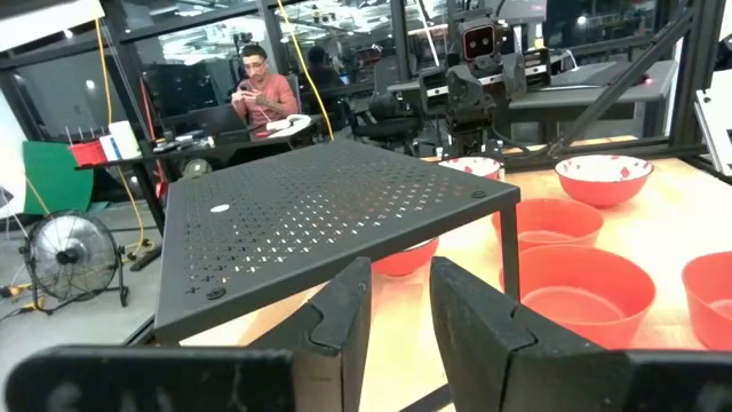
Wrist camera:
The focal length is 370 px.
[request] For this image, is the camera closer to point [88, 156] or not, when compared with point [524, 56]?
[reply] no
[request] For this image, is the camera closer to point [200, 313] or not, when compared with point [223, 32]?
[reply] yes
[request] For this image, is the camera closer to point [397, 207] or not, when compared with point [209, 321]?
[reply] no
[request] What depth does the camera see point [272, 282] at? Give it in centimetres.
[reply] 19.1 cm
